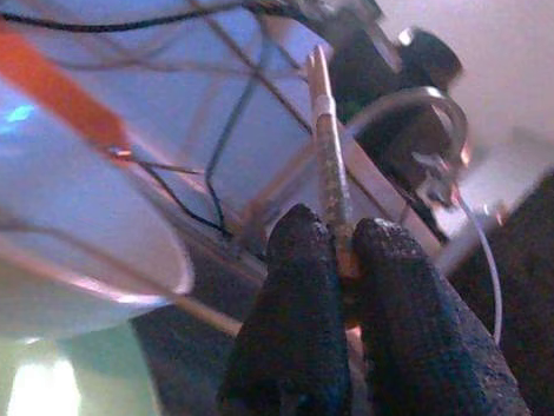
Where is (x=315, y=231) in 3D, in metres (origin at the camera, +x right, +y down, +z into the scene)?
(0.007, 0.004, 0.087)

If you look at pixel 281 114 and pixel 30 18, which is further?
pixel 281 114

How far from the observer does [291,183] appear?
2.172 ft

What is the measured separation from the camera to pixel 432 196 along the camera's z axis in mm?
515

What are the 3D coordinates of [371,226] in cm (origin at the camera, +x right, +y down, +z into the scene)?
(1.8, 0.4, 8.8)

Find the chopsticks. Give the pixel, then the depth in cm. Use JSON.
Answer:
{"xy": [329, 170], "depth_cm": 11.5}

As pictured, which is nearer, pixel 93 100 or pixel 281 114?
pixel 93 100

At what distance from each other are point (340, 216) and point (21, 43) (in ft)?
1.243

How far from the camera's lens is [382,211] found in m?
0.761

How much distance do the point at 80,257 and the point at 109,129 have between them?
19.7cm

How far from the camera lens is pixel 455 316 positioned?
6.6 cm

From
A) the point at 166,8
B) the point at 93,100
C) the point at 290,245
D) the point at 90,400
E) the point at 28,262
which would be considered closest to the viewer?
the point at 290,245

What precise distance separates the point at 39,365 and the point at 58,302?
8.6 cm

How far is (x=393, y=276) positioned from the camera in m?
0.073

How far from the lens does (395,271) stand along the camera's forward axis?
0.242 ft

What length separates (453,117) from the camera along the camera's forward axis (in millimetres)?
541

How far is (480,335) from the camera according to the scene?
0.212 feet

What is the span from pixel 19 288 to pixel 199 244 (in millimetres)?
449
